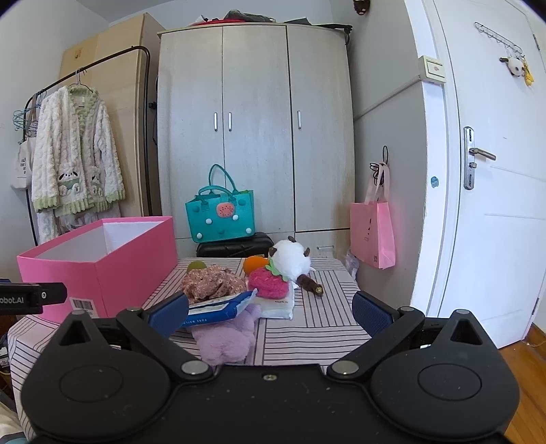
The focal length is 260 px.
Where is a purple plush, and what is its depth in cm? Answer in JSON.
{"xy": [222, 343], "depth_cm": 23.4}
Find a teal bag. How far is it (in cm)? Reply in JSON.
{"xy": [222, 216], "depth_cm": 106.7}
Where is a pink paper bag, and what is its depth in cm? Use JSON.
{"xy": [372, 236], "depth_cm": 95.1}
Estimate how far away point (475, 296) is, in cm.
74.7
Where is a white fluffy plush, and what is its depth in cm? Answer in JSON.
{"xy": [290, 262], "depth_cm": 42.6}
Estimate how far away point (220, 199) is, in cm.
105.7
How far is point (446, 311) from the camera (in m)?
0.77
